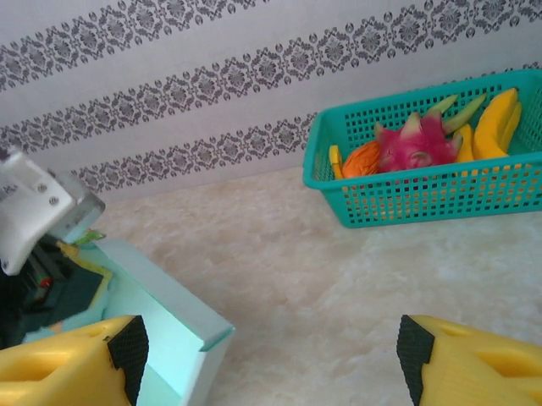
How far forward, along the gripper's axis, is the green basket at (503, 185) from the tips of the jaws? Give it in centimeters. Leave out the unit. 29.0
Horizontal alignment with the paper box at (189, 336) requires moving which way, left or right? left
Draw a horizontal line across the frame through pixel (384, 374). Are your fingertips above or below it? above
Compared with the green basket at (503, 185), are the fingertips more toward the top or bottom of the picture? bottom
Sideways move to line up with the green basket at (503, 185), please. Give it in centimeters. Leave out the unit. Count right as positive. 27.4
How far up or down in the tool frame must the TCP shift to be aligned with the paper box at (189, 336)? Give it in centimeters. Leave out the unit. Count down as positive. 12.4
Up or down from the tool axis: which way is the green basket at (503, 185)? down
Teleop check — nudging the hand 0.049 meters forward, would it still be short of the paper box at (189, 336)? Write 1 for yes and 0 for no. 1
